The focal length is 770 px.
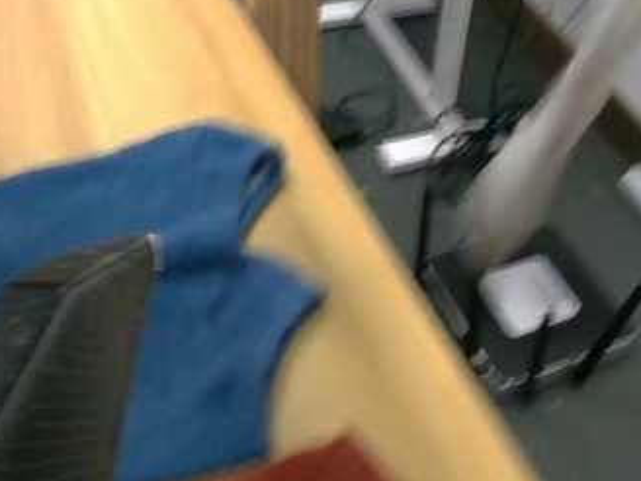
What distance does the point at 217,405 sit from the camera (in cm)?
28.4

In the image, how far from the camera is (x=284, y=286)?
0.321m

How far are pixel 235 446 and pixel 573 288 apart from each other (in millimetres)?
799

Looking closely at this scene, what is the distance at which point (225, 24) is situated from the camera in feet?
1.537

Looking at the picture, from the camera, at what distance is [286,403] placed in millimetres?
292

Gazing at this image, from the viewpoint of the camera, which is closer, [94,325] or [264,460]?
[94,325]

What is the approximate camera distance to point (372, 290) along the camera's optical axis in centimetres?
32.8

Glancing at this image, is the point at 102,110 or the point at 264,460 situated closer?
the point at 264,460

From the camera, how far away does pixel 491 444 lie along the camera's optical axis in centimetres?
27.8

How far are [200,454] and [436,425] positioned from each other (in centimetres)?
8.5

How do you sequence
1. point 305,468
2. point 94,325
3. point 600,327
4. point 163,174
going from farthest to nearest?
point 600,327 > point 163,174 > point 305,468 > point 94,325

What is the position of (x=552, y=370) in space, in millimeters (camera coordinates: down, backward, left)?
(159, -943, -286)

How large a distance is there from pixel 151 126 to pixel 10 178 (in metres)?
0.075

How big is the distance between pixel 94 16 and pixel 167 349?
0.263 meters

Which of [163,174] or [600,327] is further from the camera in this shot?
[600,327]

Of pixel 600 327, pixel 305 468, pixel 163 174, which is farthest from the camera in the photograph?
pixel 600 327

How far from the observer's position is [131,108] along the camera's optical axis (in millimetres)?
415

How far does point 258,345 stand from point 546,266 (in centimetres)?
77.7

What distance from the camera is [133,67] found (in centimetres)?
43.9

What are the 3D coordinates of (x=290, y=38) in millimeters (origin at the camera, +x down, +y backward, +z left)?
(-131, -488, 19)

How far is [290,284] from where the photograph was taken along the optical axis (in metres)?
0.322

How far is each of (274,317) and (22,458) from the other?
242 millimetres

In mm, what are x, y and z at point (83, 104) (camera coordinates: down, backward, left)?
(-74, -418, 129)
